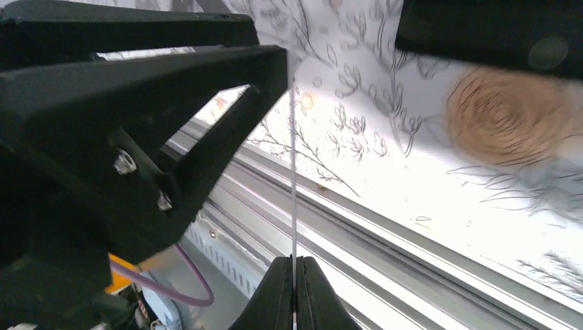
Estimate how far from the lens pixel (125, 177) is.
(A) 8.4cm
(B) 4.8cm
A

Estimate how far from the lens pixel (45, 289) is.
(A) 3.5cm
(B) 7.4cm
B

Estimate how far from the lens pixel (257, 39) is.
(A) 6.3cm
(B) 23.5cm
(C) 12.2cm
C

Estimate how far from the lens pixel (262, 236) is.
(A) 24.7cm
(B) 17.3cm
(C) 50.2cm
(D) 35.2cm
A

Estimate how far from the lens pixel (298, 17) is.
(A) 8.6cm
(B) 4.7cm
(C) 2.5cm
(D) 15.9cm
D

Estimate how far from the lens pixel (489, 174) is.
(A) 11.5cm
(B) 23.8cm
A

